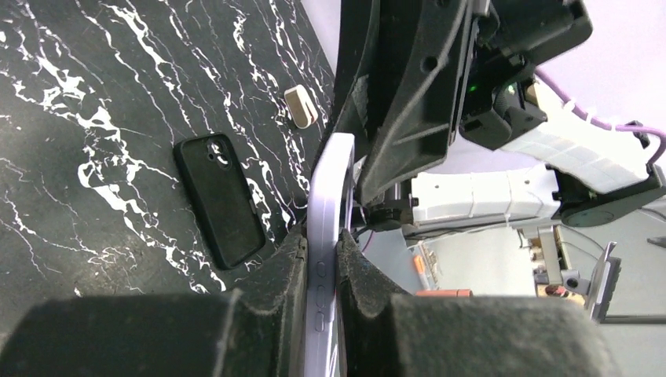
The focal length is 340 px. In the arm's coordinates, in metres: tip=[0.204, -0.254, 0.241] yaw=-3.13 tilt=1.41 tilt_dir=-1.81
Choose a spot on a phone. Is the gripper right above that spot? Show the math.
Phone: pixel (206, 160)
Going straight down, the gripper lands at: (80, 275)
Error right in the picture ≈ 0.093 m
Error up in the picture ≈ 0.140 m
Picture right, in the arm's axes = (cos(yaw), sin(yaw)) = (cos(-3.13), sin(-3.13)) = (-1.000, -0.012)
Picture up, in the arm's axes = (-sin(yaw), cos(yaw)) = (0.012, -1.000)
Move = error right * picture right + error up * picture up = 0.093 * (-1.000, -0.012) + 0.140 * (0.012, -1.000) = (-0.091, -0.141) m
Goal = tip + move = (0.204, -0.254) + (-0.091, -0.141) = (0.113, -0.395) m
Distance to move = sqrt((-0.091)^2 + (-0.141)^2) = 0.168 m
Lined up (within 0.02 m)? 0.168 >= 0.02, so no
